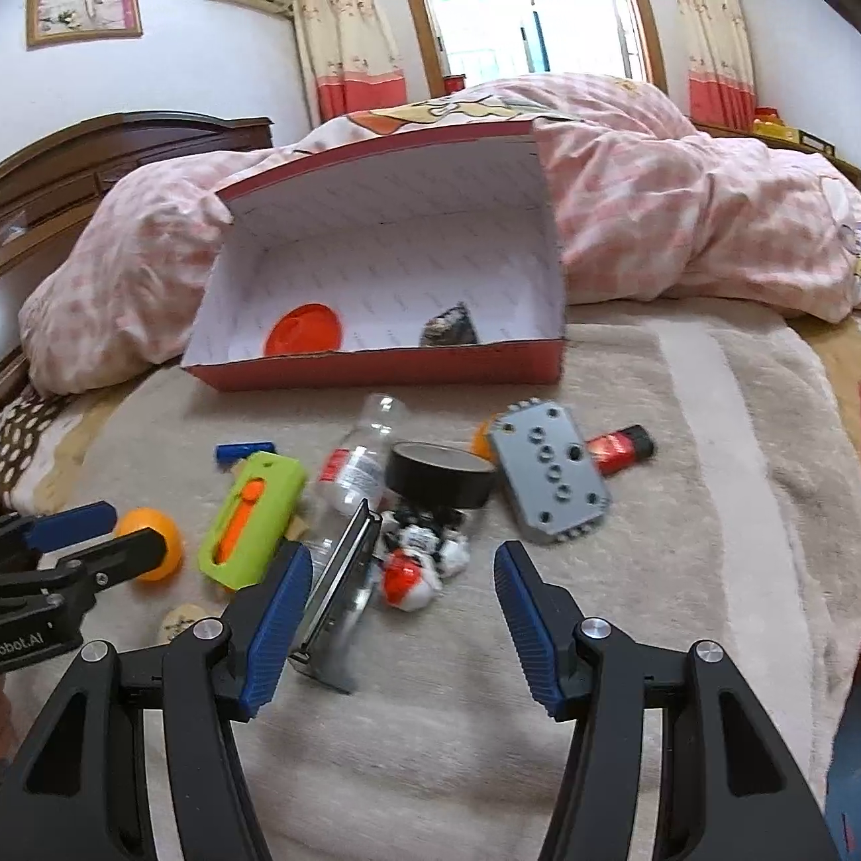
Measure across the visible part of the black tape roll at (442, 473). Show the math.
Real span ≈ 4.6 cm
Edges: (385, 471), (494, 488)
Apparent span = sqrt((494 - 385)^2 + (488 - 471)^2) = 110 px
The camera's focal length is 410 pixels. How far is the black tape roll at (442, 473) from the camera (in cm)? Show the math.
Distance from the camera = focal length * real span / apparent span = 410 * 4.6 / 110 = 17.1 cm
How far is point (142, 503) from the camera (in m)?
0.242
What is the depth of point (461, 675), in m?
0.133
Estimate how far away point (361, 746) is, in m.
0.117
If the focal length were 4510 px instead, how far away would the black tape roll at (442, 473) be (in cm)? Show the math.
Distance from the camera = focal length * real span / apparent span = 4510 * 4.6 / 110 = 188.6 cm
